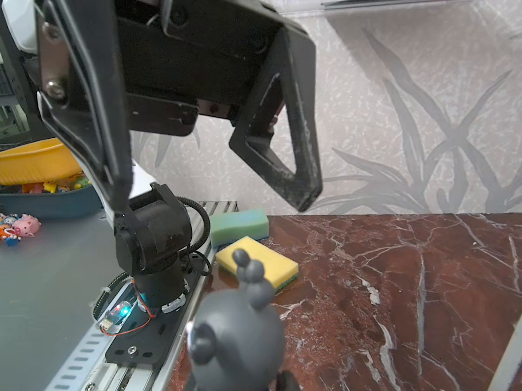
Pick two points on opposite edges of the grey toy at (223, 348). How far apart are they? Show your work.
Actual size ≈ 2.6 cm
Edge pixels: (189, 355), (284, 338)
Size in the image = √((284 − 189)² + (355 − 338)²) = 97 px
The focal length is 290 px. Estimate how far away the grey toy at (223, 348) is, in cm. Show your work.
Distance = focal length × actual size / size in the image = 290 × 2.6 / 97 = 7.8 cm
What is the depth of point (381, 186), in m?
0.613
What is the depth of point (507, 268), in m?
0.405
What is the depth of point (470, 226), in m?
0.502
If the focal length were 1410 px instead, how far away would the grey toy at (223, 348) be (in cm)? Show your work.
Distance = focal length × actual size / size in the image = 1410 × 2.6 / 97 = 37.8 cm
